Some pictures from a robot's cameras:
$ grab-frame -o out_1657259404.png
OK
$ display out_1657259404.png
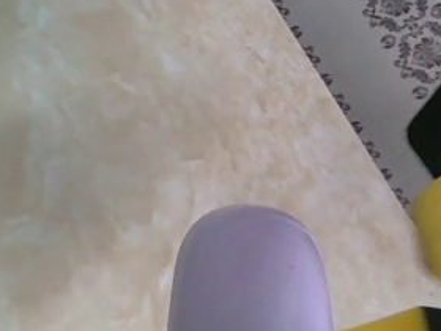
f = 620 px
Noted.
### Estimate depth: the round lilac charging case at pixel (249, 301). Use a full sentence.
From the viewpoint of this photo, the round lilac charging case at pixel (249, 301) is 2.7 inches away.

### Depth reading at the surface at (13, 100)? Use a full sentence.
By my estimate, the surface at (13, 100) is 12.0 inches from the camera.

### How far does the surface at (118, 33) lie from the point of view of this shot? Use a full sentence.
The estimated depth of the surface at (118, 33) from the camera is 15.1 inches.

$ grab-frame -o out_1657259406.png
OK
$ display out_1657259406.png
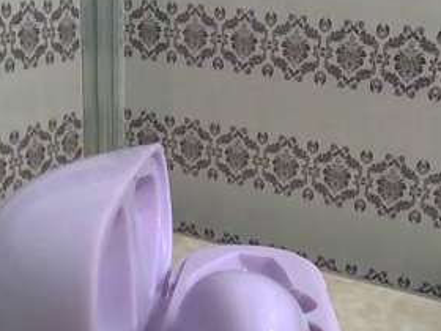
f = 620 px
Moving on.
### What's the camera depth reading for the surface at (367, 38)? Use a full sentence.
Seen from the camera, the surface at (367, 38) lies at a depth of 24.3 inches.

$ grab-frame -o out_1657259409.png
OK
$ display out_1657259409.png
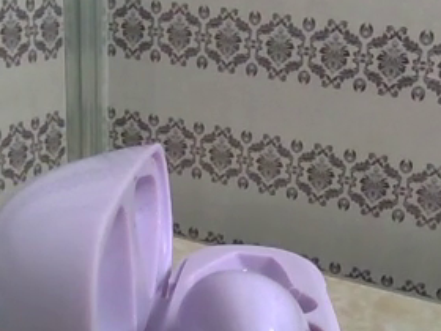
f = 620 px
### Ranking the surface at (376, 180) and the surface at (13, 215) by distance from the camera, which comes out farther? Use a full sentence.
As for the surface at (376, 180) and the surface at (13, 215), the farther away is the surface at (376, 180).

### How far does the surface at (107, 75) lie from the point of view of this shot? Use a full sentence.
The camera's distance to the surface at (107, 75) comes out to 29.8 inches.

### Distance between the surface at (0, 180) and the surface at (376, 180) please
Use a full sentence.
The direct distance between the surface at (0, 180) and the surface at (376, 180) works out to 15.9 inches.

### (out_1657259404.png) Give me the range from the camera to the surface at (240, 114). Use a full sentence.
Measured from the camera, the surface at (240, 114) is 17.5 inches away.

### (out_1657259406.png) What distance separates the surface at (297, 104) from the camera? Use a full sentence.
By my estimate, the surface at (297, 104) is 26.4 inches from the camera.

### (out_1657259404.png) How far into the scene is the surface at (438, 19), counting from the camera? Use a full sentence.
From the lens, the surface at (438, 19) is about 22.7 inches away.

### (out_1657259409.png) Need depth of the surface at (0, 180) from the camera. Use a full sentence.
The estimated depth of the surface at (0, 180) from the camera is 26.7 inches.

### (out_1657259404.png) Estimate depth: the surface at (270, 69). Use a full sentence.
The estimated depth of the surface at (270, 69) from the camera is 19.8 inches.

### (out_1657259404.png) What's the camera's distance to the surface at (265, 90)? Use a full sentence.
Along the camera's viewing axis, the surface at (265, 90) is 19.0 inches out.

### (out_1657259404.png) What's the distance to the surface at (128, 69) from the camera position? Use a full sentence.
In camera coordinates, the surface at (128, 69) has a depth of 14.8 inches.

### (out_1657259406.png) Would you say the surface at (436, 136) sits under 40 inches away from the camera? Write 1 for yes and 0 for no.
1

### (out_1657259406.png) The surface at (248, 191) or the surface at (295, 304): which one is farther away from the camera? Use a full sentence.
Depth comparison of the surface at (248, 191) and the surface at (295, 304): the farther is the surface at (248, 191).

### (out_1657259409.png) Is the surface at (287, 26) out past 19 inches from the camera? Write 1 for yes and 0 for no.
1

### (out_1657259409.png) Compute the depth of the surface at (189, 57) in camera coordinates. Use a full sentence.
The camera is separated from the surface at (189, 57) by 27.7 inches.

